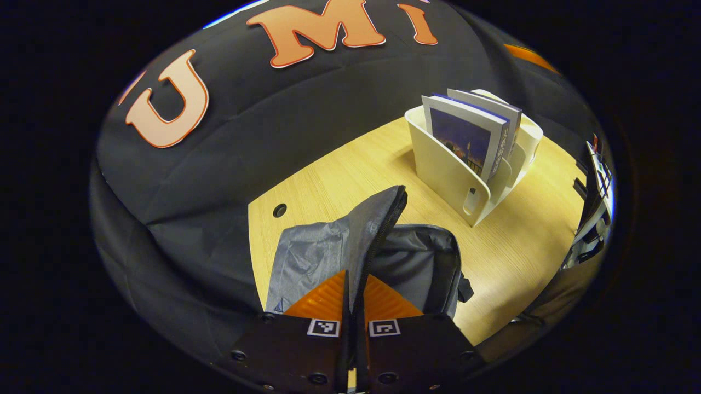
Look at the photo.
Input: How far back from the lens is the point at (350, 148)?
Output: About 61.3 cm
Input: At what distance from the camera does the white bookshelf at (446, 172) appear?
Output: About 30.4 cm
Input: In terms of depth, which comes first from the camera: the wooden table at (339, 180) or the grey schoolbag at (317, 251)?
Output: The grey schoolbag
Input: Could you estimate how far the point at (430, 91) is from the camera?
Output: About 55.5 cm
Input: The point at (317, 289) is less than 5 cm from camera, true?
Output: Nope
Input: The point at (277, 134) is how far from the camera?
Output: About 48.0 cm
